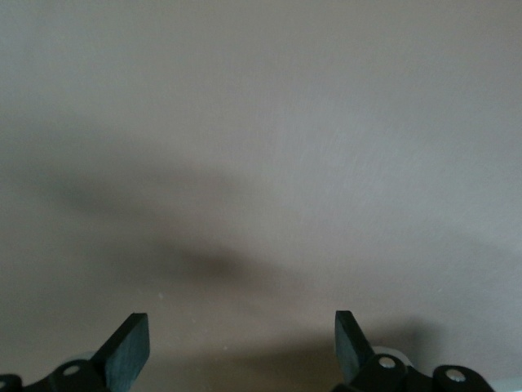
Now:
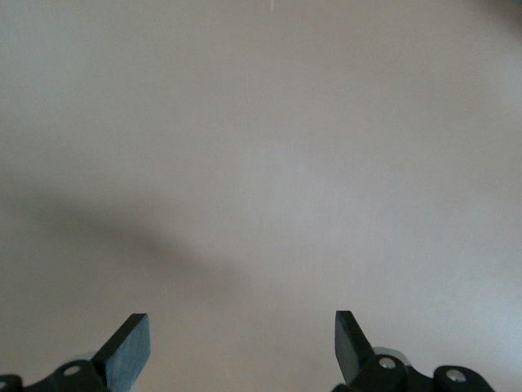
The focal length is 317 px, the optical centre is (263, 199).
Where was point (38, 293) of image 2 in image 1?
[34, 343]
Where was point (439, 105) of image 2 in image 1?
out of view
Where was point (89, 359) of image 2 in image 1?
on the gripper
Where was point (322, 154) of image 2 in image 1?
[391, 106]
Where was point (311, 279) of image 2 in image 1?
[391, 286]
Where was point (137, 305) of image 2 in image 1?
[160, 344]
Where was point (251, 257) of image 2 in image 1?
[304, 266]
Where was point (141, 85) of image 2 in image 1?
[115, 43]
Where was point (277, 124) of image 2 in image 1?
[319, 71]
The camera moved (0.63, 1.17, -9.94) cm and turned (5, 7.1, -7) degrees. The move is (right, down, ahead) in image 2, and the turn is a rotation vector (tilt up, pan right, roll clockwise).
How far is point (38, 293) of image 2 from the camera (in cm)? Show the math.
Match in image 1: (34, 343)
Lens distortion: small
Corrected for the turn = (34, 343) rotated by (-5, -7.1, 7) degrees = (-66, 360)
Parallax in x = -66 - 38 = -104 px
Pixels from centre = -66 - 263 = -329 px
Depth = (focal length × move right - pixels from centre × move ahead) / parallax = (317 × 0.63 - (-329) × (-9.94)) / (-104) = (199.71 - 3270.26) / (-104) = -3070.55 / (-104) = 29.5 cm
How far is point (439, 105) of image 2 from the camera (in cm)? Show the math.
Match in image 1: out of view, so can't triangulate
Depth by eye ≈ 36.9 cm
